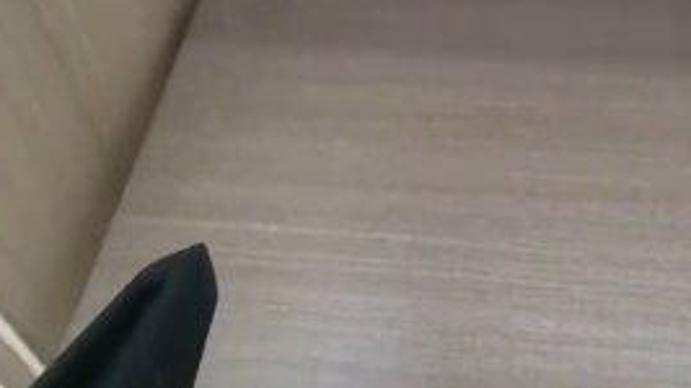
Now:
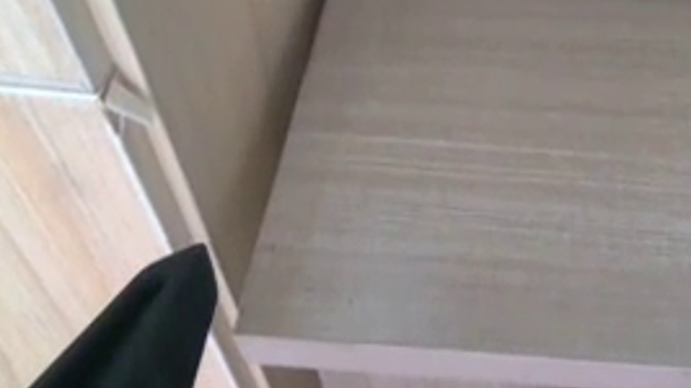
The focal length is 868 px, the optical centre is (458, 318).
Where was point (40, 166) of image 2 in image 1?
out of view
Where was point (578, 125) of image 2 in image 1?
[423, 205]
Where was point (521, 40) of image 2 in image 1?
[375, 108]
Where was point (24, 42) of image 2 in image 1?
out of view
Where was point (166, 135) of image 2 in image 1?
out of view
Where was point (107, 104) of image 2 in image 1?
out of view
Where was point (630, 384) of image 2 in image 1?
out of view
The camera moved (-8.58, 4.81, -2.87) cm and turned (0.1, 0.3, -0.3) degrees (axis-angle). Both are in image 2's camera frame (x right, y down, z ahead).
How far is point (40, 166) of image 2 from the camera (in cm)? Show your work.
In image 1: out of view, so can't triangulate
Estimated depth ≈ 37.9 cm
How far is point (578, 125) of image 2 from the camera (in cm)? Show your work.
In image 1: (423, 205)
Lens distortion: small
With the camera's turn undone = (423, 205) rotated by (-0.1, -0.3, 0.3) degrees = (419, 206)
Shift in x = 419 - 578 = -159 px
Pixels from centre = 419 - 458 = -39 px
Depth = (focal length · move right - pixels from centre · move ahead) / shift = (868 · (-8.58) - (-39) · (-2.87)) / (-159) = (-7447.44 - 111.93) / (-159) = -7559.37 / (-159) = 47.5 cm
